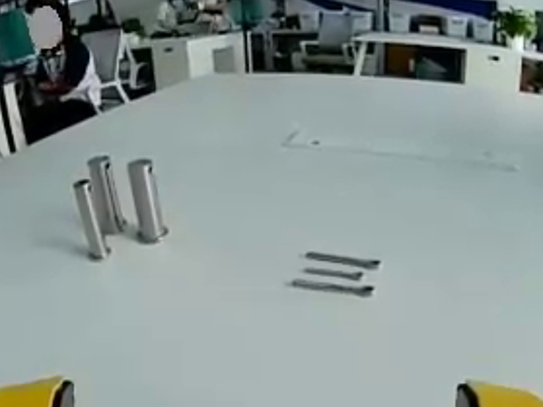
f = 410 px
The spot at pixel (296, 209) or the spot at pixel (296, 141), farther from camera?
the spot at pixel (296, 141)
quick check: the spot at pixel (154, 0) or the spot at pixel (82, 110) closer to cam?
the spot at pixel (82, 110)
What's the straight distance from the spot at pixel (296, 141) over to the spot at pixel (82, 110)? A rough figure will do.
84 inches
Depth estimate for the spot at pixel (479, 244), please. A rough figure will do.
12 inches
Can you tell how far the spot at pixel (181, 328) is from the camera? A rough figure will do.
9 inches
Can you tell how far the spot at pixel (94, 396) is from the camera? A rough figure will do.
7 inches
